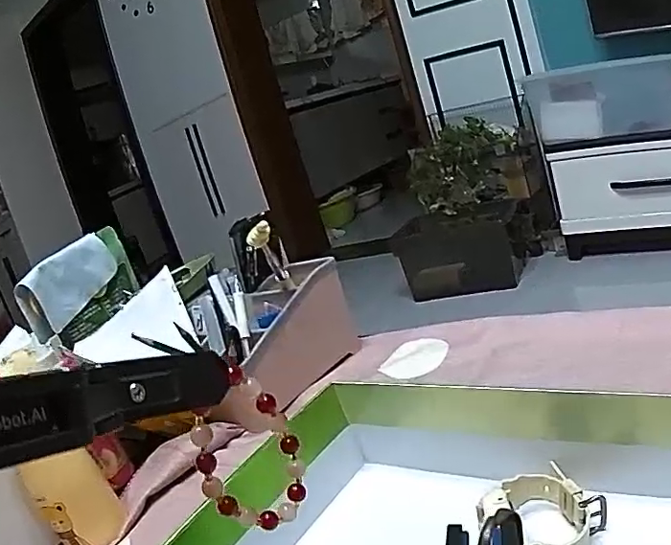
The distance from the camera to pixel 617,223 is 168.9 centimetres.
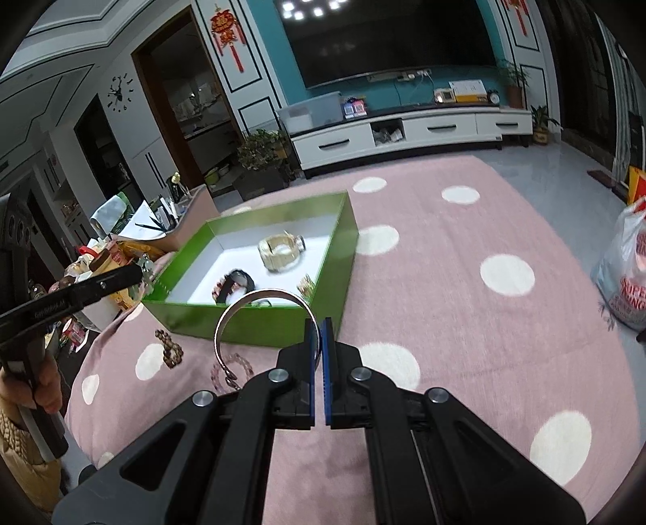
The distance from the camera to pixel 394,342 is 22.1 centimetres.
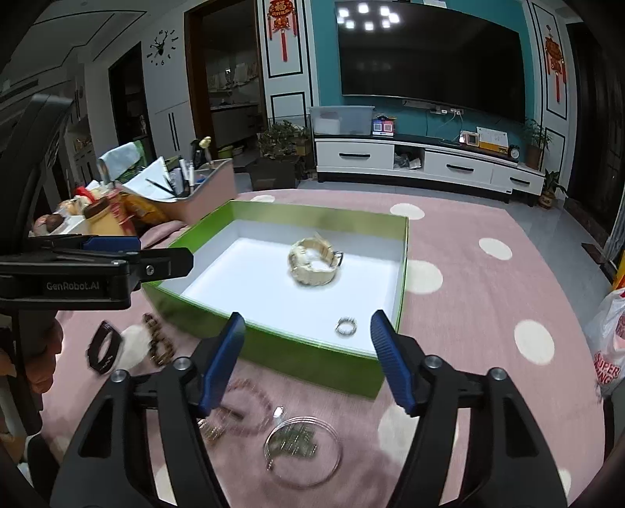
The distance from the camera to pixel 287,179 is 176.3 centimetres.
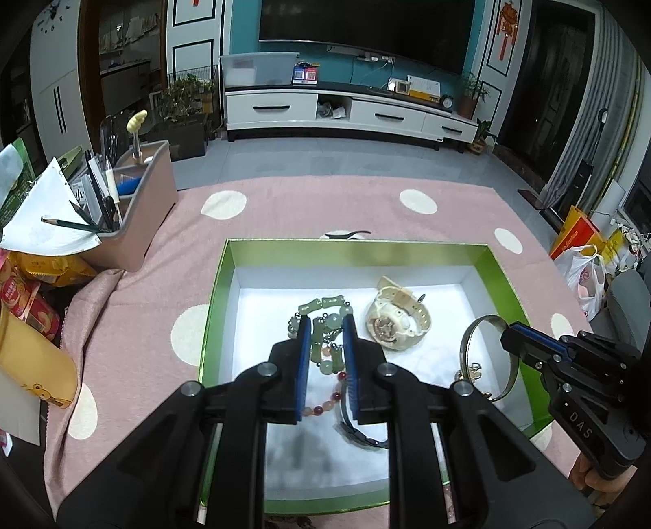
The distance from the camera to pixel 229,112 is 133.0 centimetres.
